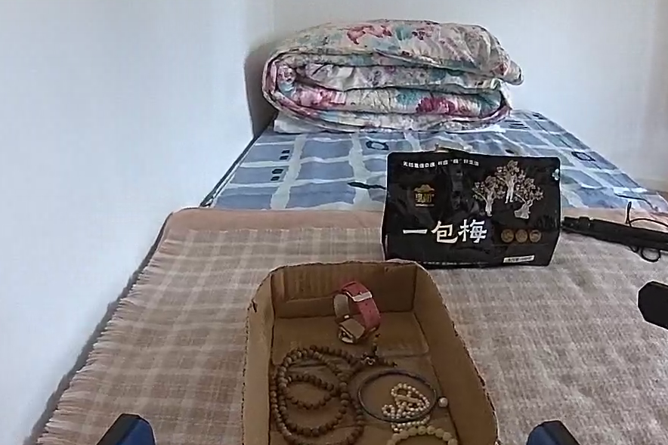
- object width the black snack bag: 14.5 centimeters
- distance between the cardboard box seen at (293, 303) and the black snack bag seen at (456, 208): 23.8 centimeters
